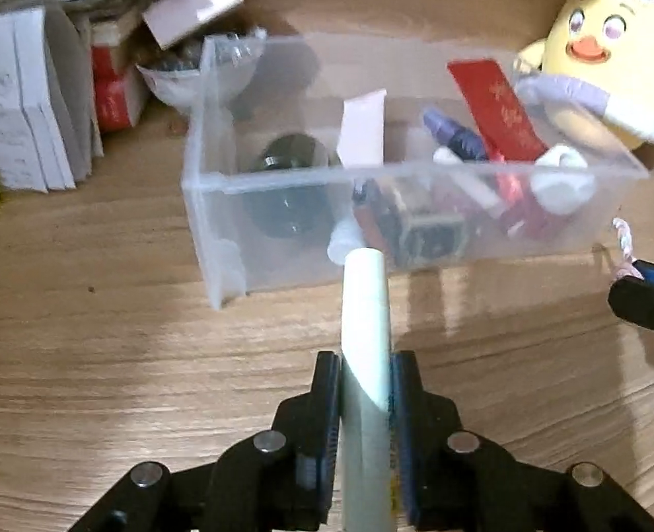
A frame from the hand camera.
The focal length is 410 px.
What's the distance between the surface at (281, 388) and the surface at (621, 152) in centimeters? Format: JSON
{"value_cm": 24.9}
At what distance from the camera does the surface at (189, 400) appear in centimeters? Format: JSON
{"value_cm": 16.6}
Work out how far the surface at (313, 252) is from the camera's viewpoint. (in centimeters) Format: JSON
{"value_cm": 18.8}
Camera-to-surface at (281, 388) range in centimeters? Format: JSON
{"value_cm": 17.3}
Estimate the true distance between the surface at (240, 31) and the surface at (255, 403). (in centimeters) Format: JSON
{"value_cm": 28.6}
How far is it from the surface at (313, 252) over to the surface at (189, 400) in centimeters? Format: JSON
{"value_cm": 8.8}
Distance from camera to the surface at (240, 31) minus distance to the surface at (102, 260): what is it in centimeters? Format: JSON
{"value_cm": 8.2}
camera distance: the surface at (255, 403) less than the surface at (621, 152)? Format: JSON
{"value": true}
